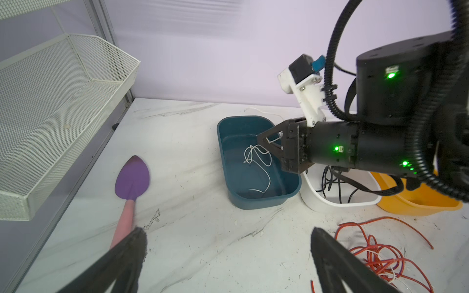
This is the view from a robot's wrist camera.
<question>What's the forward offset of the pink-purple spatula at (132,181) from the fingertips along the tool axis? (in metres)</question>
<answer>approx. 0.242 m</answer>
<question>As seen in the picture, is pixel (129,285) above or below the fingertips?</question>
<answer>below</answer>
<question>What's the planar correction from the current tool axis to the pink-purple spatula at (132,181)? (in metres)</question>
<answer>0.219 m to the left; 0.152 m down</answer>
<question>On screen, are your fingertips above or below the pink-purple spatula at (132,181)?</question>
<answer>below</answer>
